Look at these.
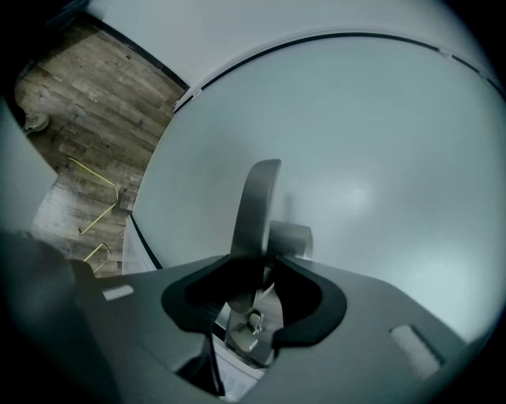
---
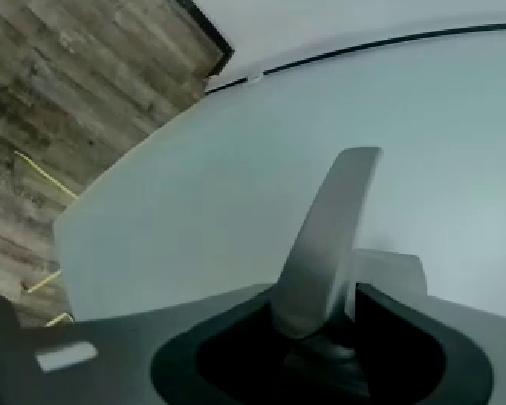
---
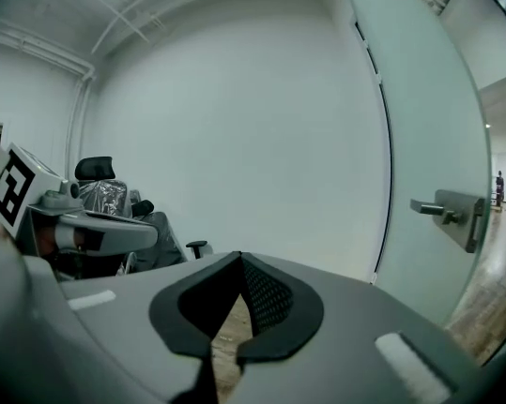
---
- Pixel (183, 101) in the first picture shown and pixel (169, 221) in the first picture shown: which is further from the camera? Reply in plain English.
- Pixel (183, 101) in the first picture shown lies farther out.
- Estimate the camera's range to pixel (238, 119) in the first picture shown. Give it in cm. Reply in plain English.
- Pixel (238, 119) in the first picture shown sits about 26.5 cm away.
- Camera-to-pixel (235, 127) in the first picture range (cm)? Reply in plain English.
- Its depth is about 25.8 cm.
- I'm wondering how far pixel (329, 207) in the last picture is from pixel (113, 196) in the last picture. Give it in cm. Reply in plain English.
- It comes to 140.9 cm.
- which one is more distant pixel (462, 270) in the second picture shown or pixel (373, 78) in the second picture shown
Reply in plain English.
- Pixel (373, 78) in the second picture shown lies farther out.
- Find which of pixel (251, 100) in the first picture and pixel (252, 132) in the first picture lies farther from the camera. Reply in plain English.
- Probably pixel (251, 100) in the first picture.
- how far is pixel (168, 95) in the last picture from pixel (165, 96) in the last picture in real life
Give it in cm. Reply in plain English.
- Roughly 4.7 cm.
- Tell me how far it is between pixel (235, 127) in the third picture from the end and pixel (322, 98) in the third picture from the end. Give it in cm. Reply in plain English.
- Close to 20.1 cm.
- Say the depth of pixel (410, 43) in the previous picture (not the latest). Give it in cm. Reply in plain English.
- It's 43.7 cm away.
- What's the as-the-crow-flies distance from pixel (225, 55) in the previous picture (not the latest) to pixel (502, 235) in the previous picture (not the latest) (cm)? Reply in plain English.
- roughly 118.8 cm
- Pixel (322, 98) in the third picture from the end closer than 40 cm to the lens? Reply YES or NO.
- YES
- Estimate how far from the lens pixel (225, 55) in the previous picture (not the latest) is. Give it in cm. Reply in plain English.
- Around 99.0 cm.
